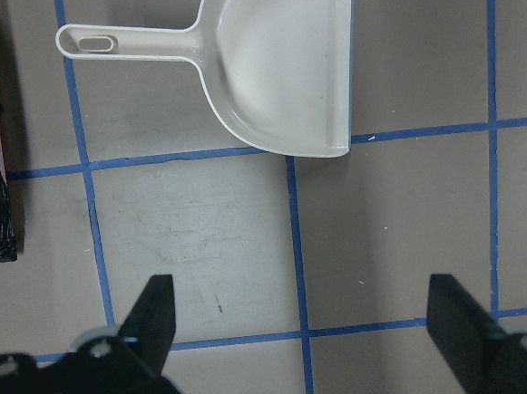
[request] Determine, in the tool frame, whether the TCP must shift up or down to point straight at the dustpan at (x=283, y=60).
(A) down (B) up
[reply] (B)
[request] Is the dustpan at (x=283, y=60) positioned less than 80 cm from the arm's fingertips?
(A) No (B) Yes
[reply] (B)
